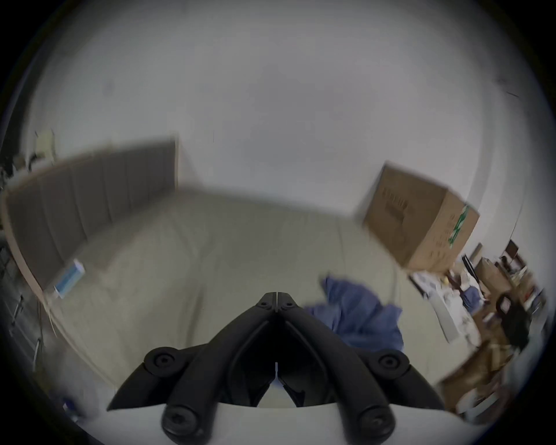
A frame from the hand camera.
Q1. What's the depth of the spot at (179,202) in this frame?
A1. Approx. 33.5 in

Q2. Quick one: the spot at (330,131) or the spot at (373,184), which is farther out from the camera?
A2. The spot at (373,184)

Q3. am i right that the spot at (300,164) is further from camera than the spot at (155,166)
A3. Yes

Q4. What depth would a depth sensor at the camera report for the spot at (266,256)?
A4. Approx. 23.8 in

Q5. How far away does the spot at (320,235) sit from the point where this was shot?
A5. Approx. 33.0 in

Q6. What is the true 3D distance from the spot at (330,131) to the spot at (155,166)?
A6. Approx. 44.5 in

